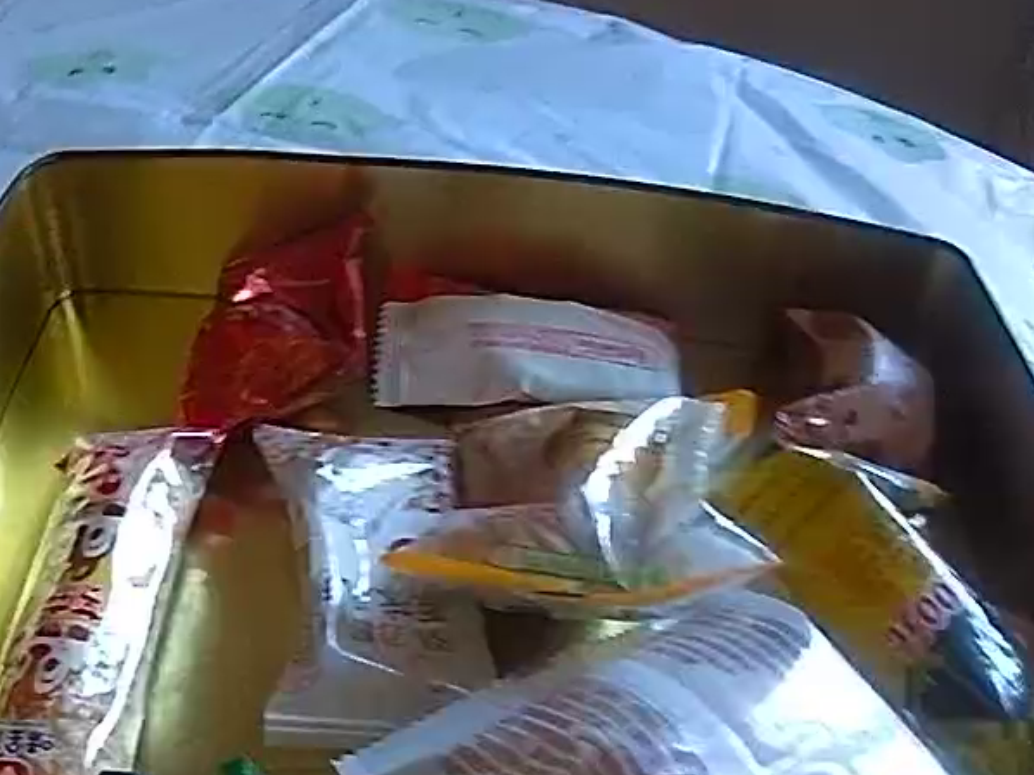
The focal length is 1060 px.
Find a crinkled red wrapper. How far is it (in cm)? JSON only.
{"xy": [279, 331], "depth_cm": 26.9}
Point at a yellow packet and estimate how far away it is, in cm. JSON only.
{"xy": [879, 561], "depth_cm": 21.8}
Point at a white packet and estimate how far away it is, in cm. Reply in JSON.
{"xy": [523, 350], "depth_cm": 28.3}
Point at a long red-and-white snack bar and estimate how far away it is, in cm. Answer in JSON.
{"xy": [82, 621], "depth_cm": 20.2}
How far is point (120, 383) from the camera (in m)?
0.295
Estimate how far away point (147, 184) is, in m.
0.288
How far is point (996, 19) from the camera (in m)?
1.092
